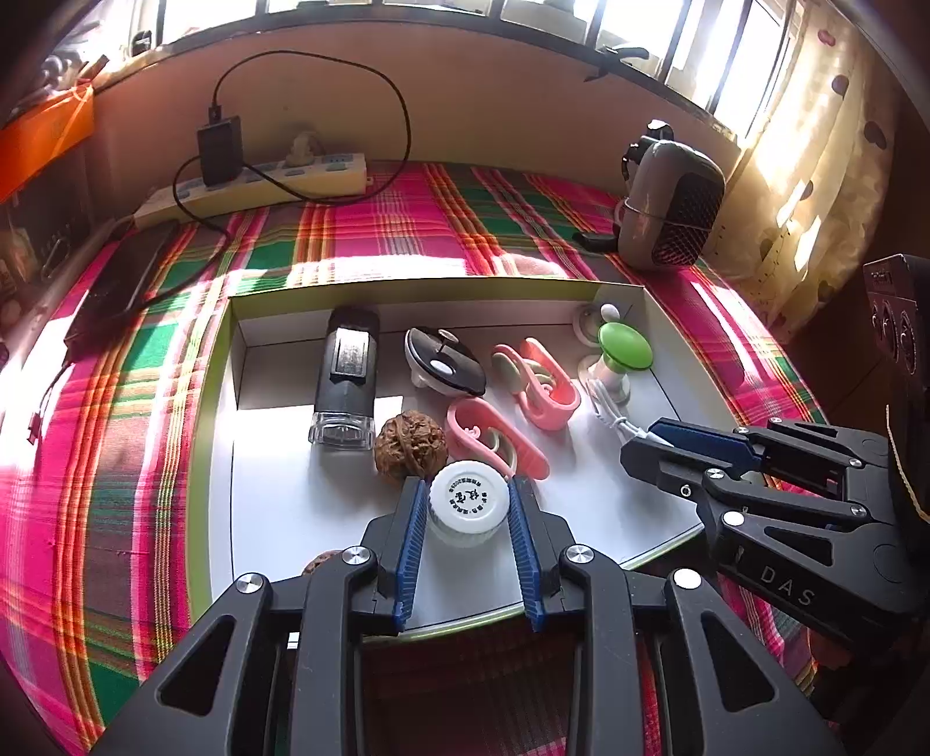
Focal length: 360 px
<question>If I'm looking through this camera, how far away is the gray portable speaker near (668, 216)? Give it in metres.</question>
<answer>0.242 metres</answer>
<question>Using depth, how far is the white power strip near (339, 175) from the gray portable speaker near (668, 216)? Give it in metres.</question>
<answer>0.297 metres</answer>
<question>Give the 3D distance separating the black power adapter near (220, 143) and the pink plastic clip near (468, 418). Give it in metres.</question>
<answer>0.348 metres</answer>
